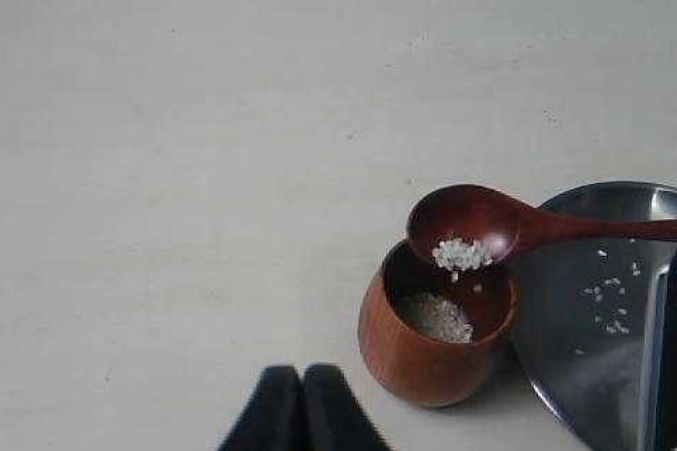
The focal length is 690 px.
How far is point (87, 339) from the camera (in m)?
0.398
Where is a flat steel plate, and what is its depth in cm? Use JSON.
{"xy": [590, 351], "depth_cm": 40.7}
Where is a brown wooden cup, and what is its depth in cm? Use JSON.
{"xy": [429, 351], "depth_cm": 32.6}
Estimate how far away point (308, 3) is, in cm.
58.6
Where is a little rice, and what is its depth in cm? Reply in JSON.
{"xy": [459, 256], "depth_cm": 33.9}
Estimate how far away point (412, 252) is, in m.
0.364
